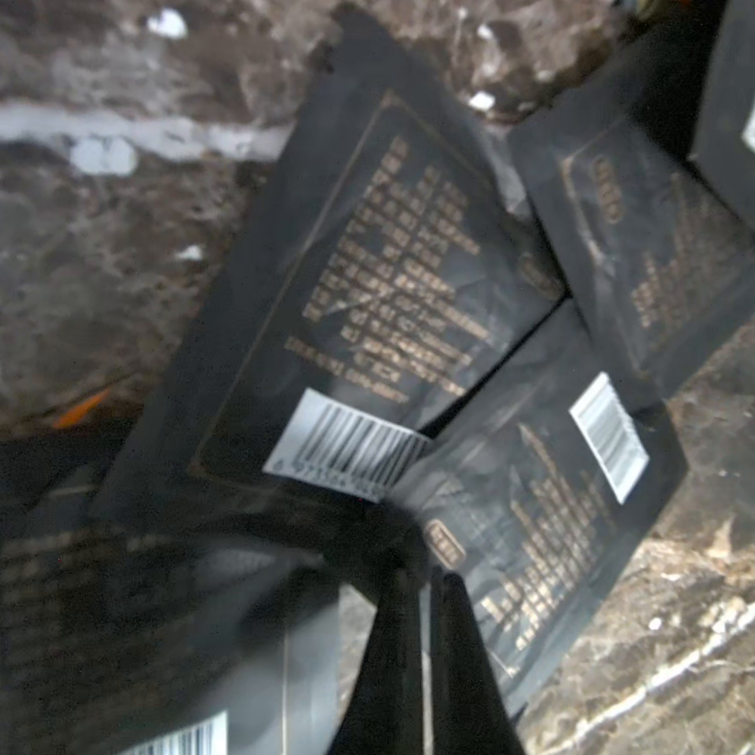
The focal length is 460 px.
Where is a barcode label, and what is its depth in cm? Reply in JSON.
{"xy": [342, 448], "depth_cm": 8.8}
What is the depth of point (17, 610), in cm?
6.9
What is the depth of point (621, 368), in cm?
11.5
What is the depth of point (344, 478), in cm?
9.1
